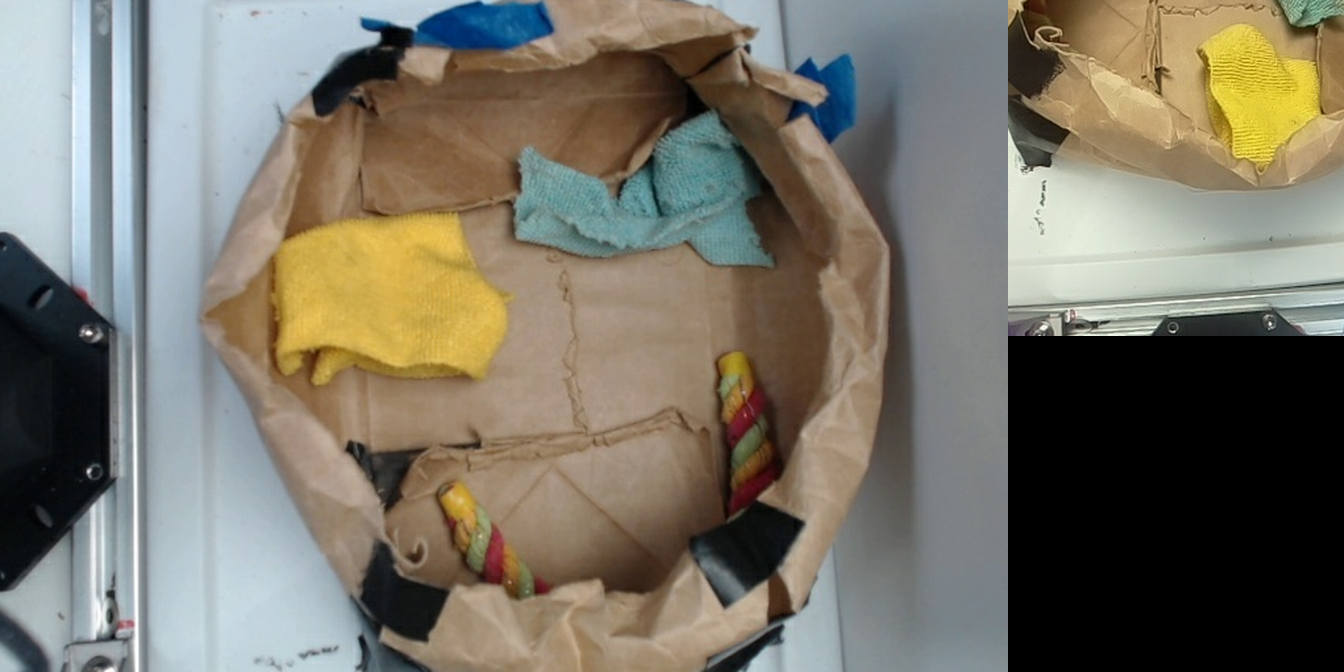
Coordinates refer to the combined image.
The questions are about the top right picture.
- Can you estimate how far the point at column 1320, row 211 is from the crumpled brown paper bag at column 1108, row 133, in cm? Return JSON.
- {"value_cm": 16.2}
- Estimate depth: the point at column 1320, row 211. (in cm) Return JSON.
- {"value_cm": 27.7}
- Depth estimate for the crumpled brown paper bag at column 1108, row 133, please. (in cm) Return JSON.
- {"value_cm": 17.7}
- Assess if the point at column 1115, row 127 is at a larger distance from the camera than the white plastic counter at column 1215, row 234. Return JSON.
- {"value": false}
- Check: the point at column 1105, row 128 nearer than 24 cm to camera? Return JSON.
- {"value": true}
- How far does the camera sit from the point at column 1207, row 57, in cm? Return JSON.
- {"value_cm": 23.3}
